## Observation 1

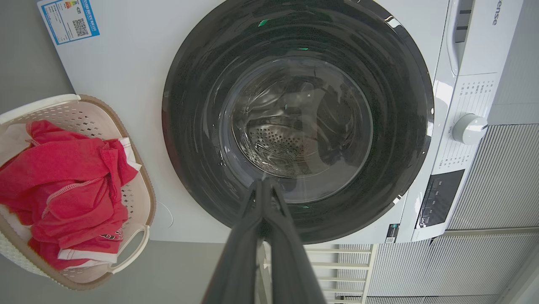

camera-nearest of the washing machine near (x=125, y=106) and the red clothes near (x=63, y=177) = The red clothes.
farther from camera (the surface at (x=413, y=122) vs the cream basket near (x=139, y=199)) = The cream basket near (x=139, y=199).
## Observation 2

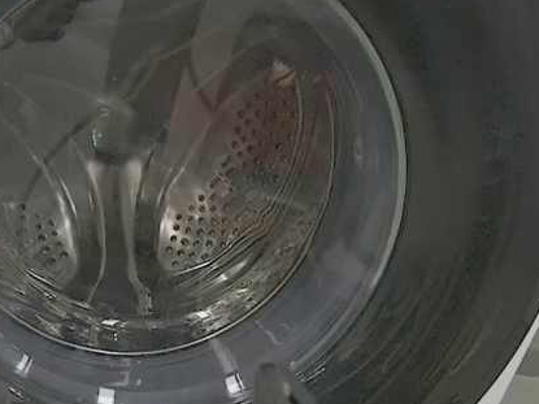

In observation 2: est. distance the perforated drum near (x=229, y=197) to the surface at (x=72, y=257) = 0.105 metres.
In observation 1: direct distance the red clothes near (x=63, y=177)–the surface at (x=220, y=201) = 0.241 metres.
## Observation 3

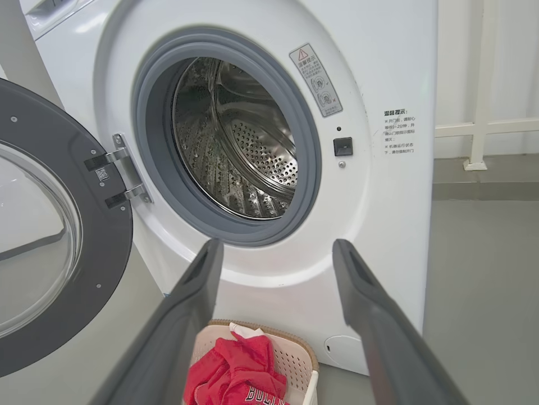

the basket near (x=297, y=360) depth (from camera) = 0.451 metres.
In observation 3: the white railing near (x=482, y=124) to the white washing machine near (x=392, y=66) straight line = 0.792 metres.
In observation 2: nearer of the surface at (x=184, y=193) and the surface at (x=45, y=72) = The surface at (x=45, y=72).
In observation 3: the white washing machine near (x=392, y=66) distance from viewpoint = 0.246 metres.
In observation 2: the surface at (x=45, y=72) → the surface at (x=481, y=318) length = 0.285 metres.
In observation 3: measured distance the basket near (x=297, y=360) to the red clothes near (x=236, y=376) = 0.123 metres.
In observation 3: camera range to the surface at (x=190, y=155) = 0.573 metres.
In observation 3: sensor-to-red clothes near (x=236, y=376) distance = 0.372 metres.
